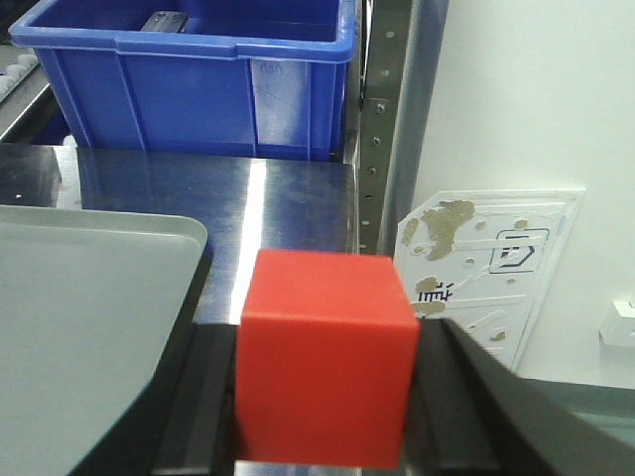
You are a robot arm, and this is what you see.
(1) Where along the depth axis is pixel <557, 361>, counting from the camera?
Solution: around 107.5 centimeters
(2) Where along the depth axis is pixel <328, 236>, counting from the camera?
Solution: around 47.1 centimeters
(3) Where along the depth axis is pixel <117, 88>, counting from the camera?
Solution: around 54.3 centimeters
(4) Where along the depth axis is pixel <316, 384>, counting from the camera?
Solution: around 9.2 centimeters
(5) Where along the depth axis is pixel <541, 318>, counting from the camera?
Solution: around 100.4 centimeters
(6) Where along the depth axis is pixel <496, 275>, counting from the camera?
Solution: around 92.5 centimeters
